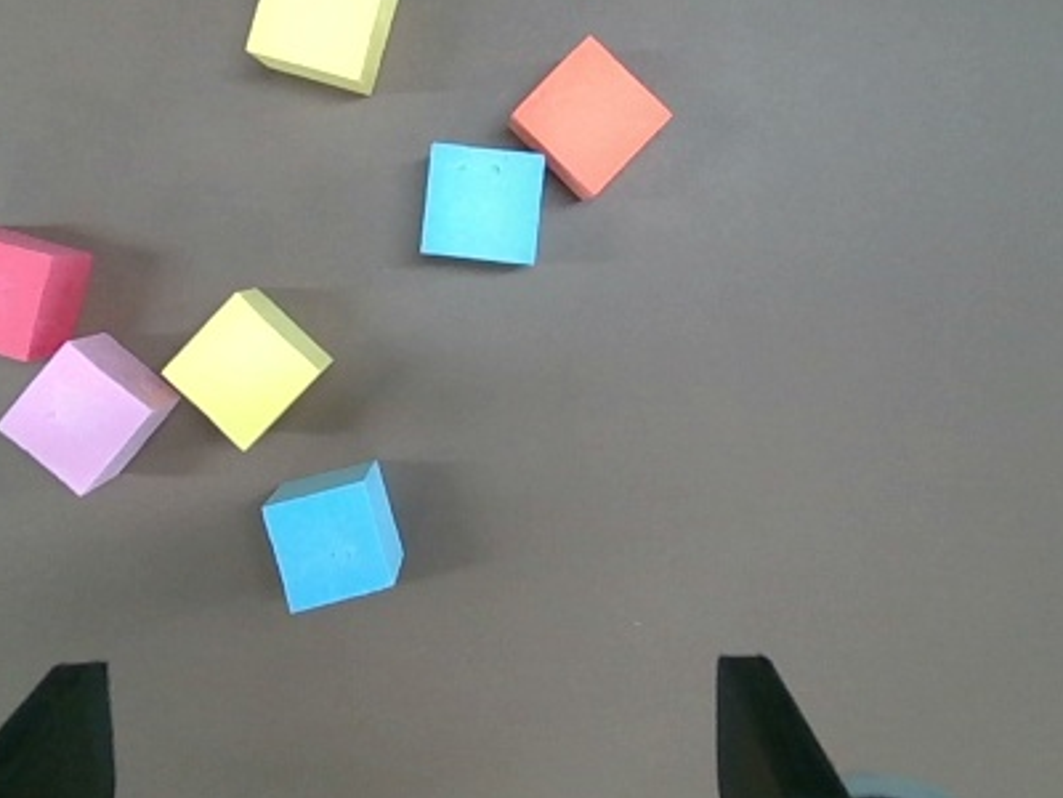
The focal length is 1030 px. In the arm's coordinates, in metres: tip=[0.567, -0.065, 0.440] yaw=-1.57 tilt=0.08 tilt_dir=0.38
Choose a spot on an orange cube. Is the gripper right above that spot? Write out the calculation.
Orange cube: pixel (588, 113)
Spot straight below the gripper: (479, 371)
Offset right in the picture ≈ 0.061 m
Offset up in the picture ≈ 0.142 m
Picture right, in the arm's axes = (cos(yaw), sin(yaw)) = (cos(-1.57), sin(-1.57)) = (0.001, -1.000)
Picture up, in the arm's axes = (-sin(yaw), cos(yaw)) = (1.000, 0.001)
Move = offset right × picture right + offset up × picture up = 0.061 × (0.001, -1.000) + 0.142 × (1.000, 0.001) = (0.142, -0.061) m
Target = tip + move = (0.567, -0.065) + (0.142, -0.061) = (0.709, -0.126) m
Distance to move = √(0.142² + (-0.061)²) = 0.155 m
Lined up (within 0.02 m)? 0.155 ≥ 0.02, so no
